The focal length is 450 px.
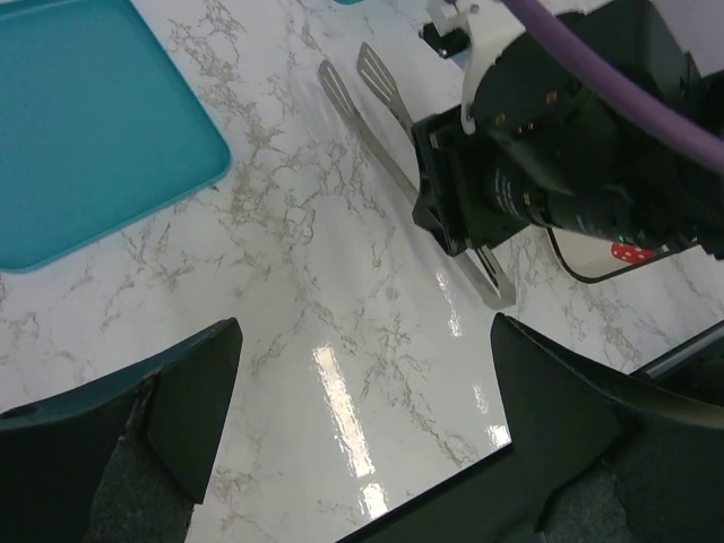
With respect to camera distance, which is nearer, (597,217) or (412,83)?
(597,217)

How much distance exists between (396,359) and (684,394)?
0.357 m

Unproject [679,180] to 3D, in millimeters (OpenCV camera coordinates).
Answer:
(129, -38, 182)

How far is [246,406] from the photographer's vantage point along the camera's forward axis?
1.103ft

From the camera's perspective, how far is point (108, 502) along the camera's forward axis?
0.074 meters

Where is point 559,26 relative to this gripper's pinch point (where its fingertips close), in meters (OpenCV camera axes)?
(0.075, -0.113, 0.018)

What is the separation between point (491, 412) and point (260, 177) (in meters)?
0.300

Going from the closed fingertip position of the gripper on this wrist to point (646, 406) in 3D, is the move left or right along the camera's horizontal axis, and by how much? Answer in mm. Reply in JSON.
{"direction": "right", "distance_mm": 49}

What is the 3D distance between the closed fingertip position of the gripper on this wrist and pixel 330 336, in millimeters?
228

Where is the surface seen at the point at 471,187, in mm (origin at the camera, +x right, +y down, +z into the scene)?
(67, -56, 286)

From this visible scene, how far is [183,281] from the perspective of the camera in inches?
13.34

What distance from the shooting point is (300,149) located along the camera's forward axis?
0.399 m

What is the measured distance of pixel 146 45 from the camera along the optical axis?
365 millimetres

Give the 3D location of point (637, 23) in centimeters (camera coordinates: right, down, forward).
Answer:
(9.1, -8.5, 14.8)

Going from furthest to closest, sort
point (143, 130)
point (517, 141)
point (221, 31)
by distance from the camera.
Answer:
point (221, 31) > point (143, 130) > point (517, 141)

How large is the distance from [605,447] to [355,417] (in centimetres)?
30.5

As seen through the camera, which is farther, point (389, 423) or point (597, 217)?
point (389, 423)

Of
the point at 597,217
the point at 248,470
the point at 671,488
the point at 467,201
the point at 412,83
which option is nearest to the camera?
the point at 671,488

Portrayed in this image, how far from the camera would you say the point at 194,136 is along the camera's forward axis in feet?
1.194

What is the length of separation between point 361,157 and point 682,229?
0.286 metres

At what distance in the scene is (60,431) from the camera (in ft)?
0.207

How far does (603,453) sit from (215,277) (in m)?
0.316

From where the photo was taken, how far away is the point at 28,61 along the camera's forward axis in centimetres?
33.1

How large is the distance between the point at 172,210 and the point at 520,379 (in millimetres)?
309

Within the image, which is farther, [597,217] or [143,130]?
[143,130]

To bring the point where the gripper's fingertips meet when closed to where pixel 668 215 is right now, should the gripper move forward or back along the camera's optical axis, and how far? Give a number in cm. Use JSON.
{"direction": "forward", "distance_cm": 4.5}

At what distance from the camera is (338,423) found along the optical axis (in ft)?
1.179
